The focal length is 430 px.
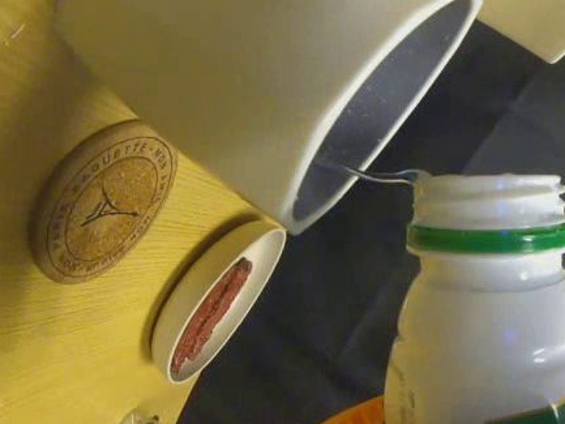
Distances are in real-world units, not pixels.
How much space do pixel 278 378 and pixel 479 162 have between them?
59.3 centimetres

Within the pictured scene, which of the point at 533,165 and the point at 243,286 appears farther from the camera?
the point at 533,165

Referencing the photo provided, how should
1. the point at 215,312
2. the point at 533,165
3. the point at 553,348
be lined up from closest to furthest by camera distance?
the point at 553,348, the point at 215,312, the point at 533,165

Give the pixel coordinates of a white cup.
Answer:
(257, 54)

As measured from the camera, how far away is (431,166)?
2.362 ft

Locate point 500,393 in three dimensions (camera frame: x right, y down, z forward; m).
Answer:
(0.041, 0.044, 0.073)

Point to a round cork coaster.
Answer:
(105,201)

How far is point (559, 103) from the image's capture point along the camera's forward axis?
679 millimetres

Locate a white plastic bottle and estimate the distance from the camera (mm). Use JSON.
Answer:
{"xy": [492, 367], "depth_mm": 75}

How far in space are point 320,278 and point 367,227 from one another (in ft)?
0.427

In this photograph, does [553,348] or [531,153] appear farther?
[531,153]

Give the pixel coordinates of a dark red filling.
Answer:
(215, 299)

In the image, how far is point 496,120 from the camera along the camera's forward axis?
703mm

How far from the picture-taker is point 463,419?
76 millimetres

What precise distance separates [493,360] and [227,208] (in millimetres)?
280

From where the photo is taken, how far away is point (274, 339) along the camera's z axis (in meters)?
0.756

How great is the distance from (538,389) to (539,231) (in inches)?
1.56

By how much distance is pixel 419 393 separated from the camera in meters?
0.086

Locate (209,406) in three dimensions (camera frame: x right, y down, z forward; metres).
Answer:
(-0.195, 0.424, 0.789)

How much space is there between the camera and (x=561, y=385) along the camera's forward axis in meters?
0.070

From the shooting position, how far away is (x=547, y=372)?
0.071 metres
